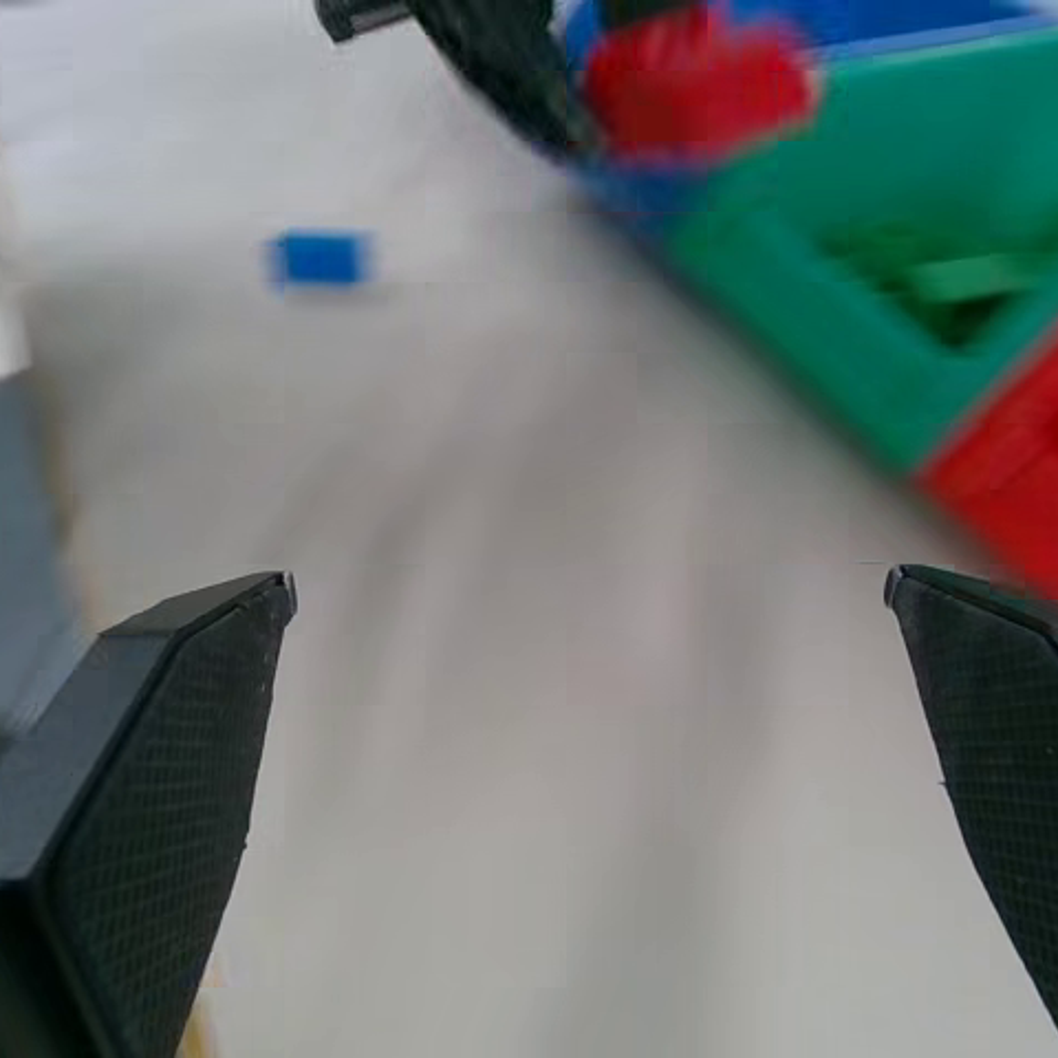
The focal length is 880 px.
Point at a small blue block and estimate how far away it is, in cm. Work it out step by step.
Location: (309, 258)
Edges: (274, 258), (369, 258)
Apparent size = 369 - 274 = 95 px
Actual size ≈ 3.3 cm
Distance = focal length × actual size / apparent size = 880 × 3.3 / 95 = 30.6 cm
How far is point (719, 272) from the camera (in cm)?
27.7
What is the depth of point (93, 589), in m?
0.217
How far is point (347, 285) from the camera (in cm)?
31.6
